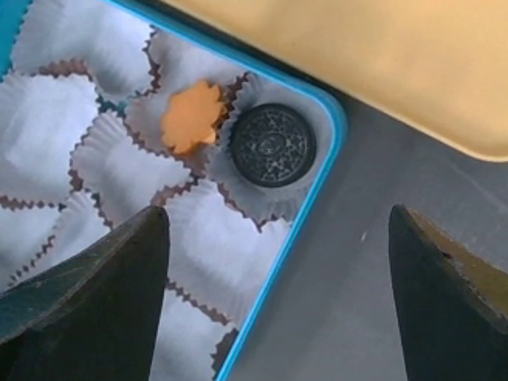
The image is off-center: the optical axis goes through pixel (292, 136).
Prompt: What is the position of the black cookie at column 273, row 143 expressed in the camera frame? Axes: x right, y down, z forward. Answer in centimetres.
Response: (-1.0, 0.3, 33.0)

